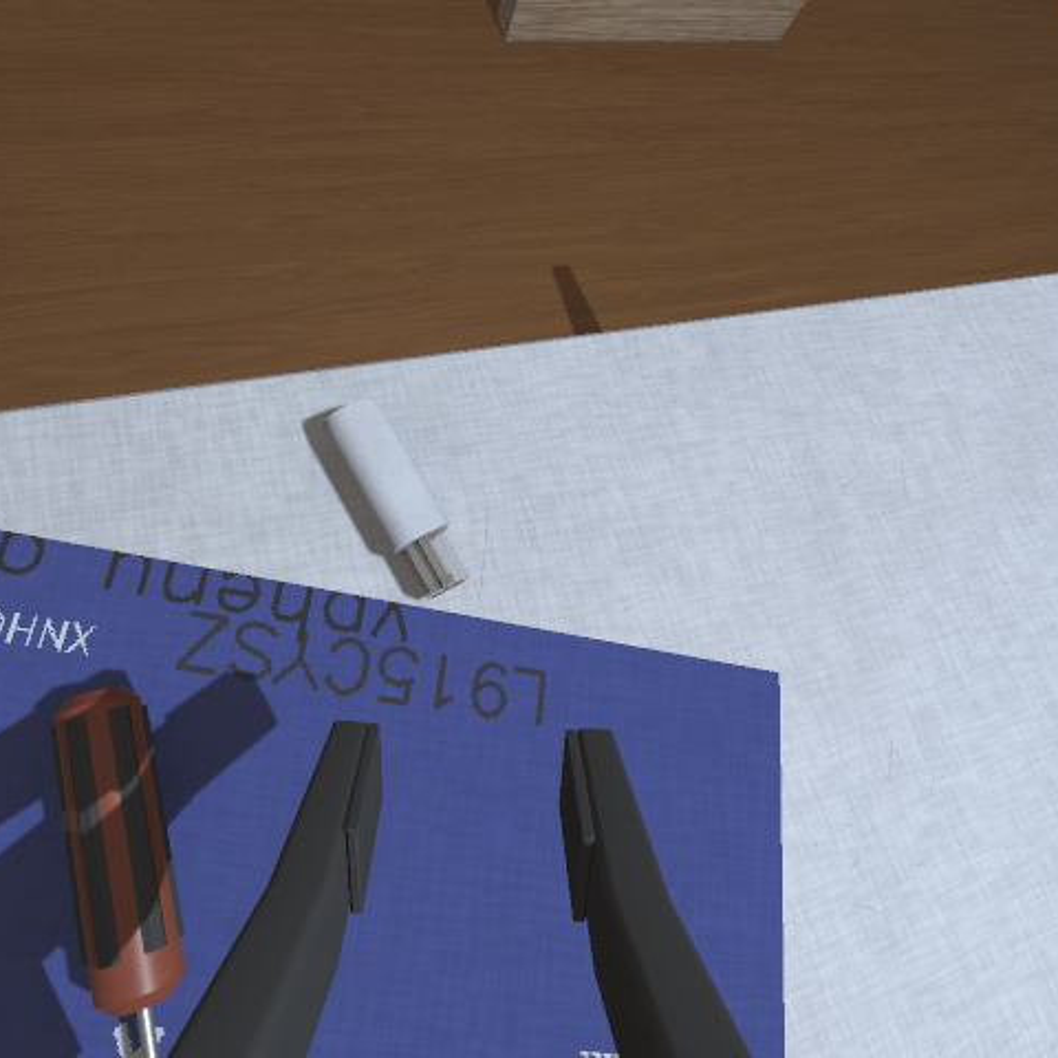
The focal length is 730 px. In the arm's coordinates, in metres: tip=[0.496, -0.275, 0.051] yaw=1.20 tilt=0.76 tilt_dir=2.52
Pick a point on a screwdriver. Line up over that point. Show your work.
Screwdriver: pixel (117, 856)
Going straight down, the gripper lands at: (395, 765)
Gap right in the picture ≈ -0.059 m
Gap up in the picture ≈ -0.020 m
Picture right, in the arm's axes = (cos(yaw), sin(yaw)) = (cos(1.20), sin(1.20)) = (0.362, 0.932)
Picture up, in the arm's axes = (-sin(yaw), cos(yaw)) = (-0.932, 0.362)
Move = gap right × picture right + gap up × picture up = -0.059 × (0.362, 0.932) + (-0.020) × (-0.932, 0.362) = (-0.003, -0.062) m
New position = tip + move = (0.496, -0.275) + (-0.003, -0.062) = (0.493, -0.337) m
Length of the move = √((-0.003)² + (-0.062)²) = 0.062 m
Lined up to begin with (within 0.02 m)? 0.062 ≥ 0.02, so no
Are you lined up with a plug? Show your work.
Plug: pixel (395, 494)
Going straight down, the gripper lands at: (395, 765)
Gap right in the picture ≈ -0.006 m
Gap up in the picture ≈ 0.067 m
Picture right, in the arm's axes = (cos(yaw), sin(yaw)) = (cos(1.20), sin(1.20)) = (0.362, 0.932)
Picture up, in the arm's axes = (-sin(yaw), cos(yaw)) = (-0.932, 0.362)
Move = gap right × picture right + gap up × picture up = -0.006 × (0.362, 0.932) + 0.067 × (-0.932, 0.362) = (-0.065, 0.019) m
New position = tip + move = (0.496, -0.275) + (-0.065, 0.019) = (0.431, -0.256) m
Length of the move = √((-0.065)² + 0.019²) = 0.068 m
Lined up (within 0.02 m)? 0.068 ≥ 0.02, so no
